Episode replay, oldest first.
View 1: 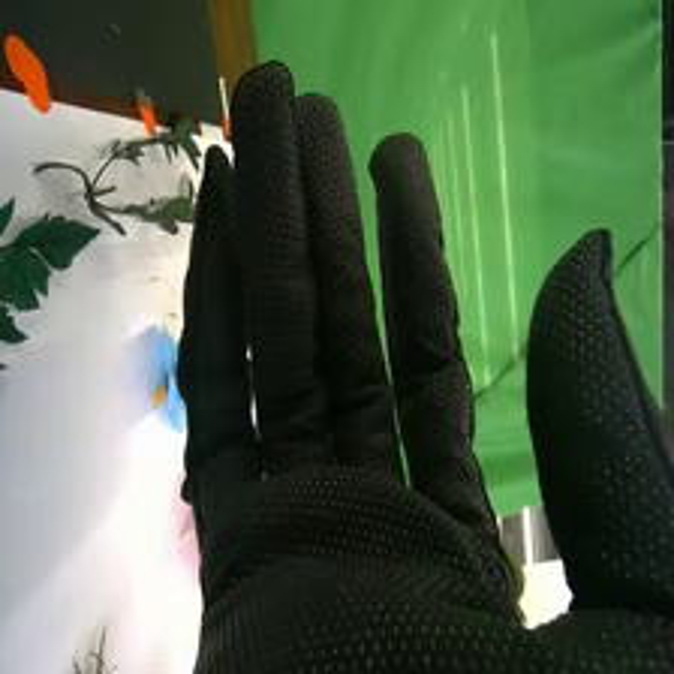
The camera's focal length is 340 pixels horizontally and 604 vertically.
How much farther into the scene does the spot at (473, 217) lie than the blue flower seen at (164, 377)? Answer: Behind the blue flower seen at (164, 377), at a greater camera distance, sits the spot at (473, 217), by 102.0 centimetres.
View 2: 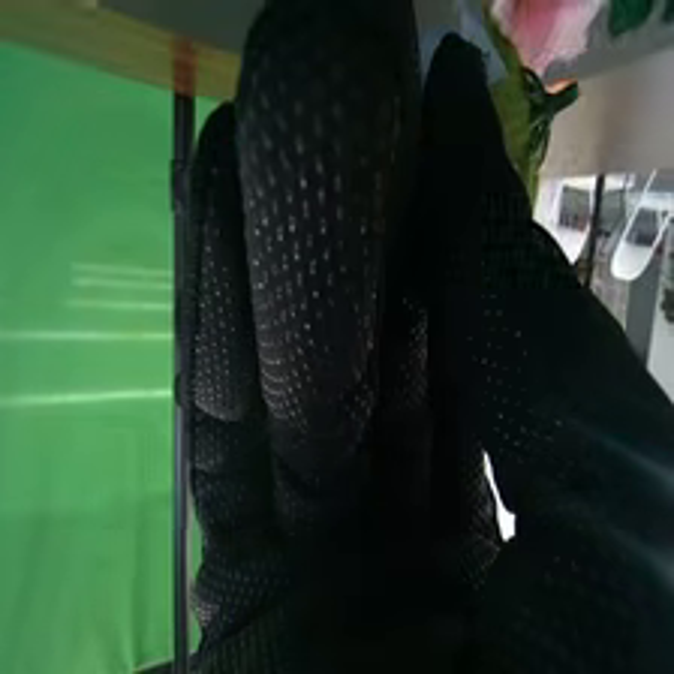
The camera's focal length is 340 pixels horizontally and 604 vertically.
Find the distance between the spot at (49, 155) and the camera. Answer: The range from the camera to the spot at (49, 155) is 95.3 centimetres.
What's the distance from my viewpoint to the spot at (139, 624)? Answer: The range from the camera to the spot at (139, 624) is 119.9 centimetres.
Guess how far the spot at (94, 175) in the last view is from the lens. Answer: In camera coordinates, the spot at (94, 175) in the last view has a depth of 100.2 centimetres.
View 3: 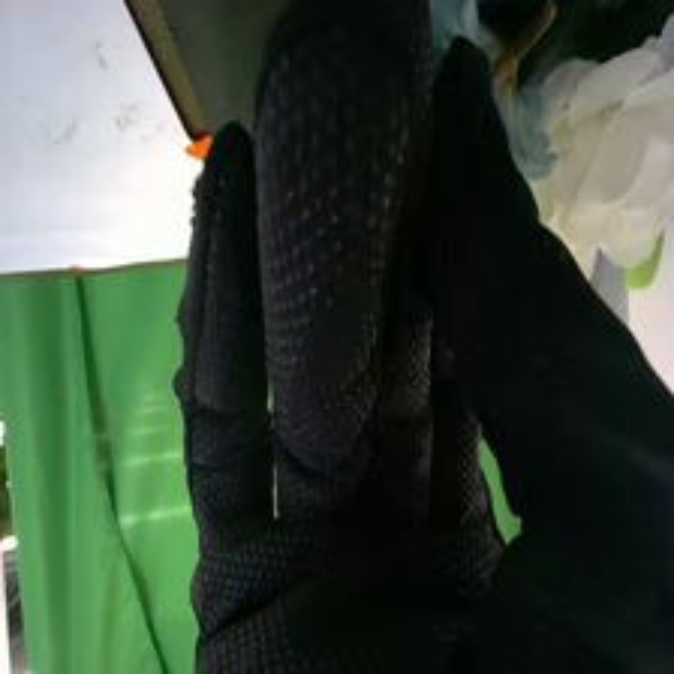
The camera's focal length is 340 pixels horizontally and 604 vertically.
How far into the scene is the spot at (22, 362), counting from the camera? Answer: The camera depth at the spot at (22, 362) is 107.3 centimetres.
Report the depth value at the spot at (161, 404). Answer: The camera's distance to the spot at (161, 404) comes out to 116.7 centimetres.
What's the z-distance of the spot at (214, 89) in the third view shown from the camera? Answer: The z-distance from the camera to the spot at (214, 89) in the third view shown is 10.9 centimetres.
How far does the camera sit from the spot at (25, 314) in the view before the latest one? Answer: The camera depth at the spot at (25, 314) in the view before the latest one is 97.5 centimetres.
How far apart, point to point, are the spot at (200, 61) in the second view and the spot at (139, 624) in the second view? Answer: The spot at (200, 61) in the second view and the spot at (139, 624) in the second view are 130.4 centimetres apart.
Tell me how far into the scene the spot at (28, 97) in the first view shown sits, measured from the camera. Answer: From the look of it, the spot at (28, 97) in the first view shown is 17.8 centimetres from the camera.
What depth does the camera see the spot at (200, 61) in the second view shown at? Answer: The camera's distance to the spot at (200, 61) in the second view shown comes out to 28.2 centimetres.
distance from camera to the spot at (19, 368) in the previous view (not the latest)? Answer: The camera's distance to the spot at (19, 368) in the previous view (not the latest) comes out to 98.5 centimetres.
